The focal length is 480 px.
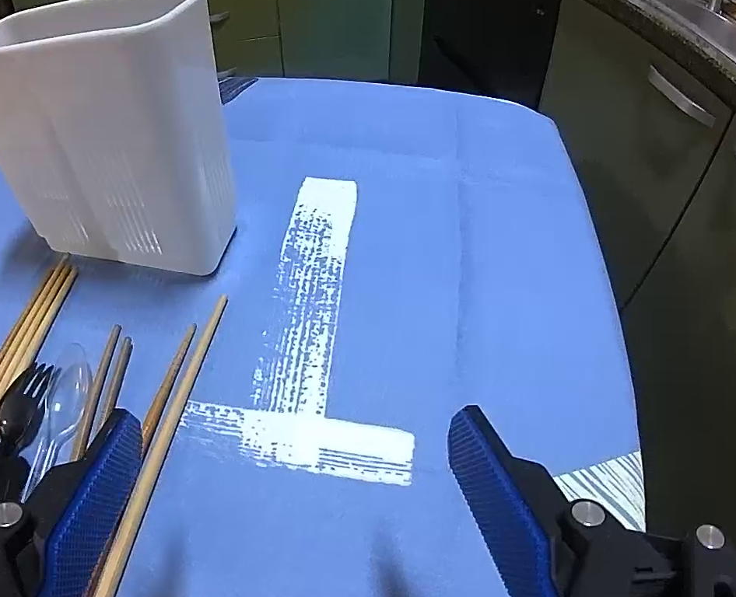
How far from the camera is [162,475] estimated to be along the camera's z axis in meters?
0.199

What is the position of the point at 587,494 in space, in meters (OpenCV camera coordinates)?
(0.112, 0.095, 0.207)

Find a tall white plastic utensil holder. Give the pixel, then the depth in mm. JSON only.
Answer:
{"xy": [108, 133], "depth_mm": 188}

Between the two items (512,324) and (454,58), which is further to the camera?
(454,58)

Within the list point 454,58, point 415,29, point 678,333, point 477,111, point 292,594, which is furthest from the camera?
point 415,29

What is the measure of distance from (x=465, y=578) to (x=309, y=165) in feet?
0.942

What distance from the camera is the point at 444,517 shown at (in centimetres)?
19.9

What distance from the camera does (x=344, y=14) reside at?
145.3cm

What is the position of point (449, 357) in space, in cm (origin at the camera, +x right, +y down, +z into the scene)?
(4.3, 3.1, 25.1)

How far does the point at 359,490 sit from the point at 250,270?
0.144m

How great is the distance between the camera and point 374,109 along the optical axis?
0.397 metres

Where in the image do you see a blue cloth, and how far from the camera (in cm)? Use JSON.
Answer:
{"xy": [488, 251], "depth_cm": 30.0}

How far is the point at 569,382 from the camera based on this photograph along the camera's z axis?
24.5 cm

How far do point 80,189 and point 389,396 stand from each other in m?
0.198

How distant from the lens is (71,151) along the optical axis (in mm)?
199

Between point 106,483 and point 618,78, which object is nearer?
point 106,483

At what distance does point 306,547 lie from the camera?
0.187 meters

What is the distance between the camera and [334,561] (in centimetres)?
18.4
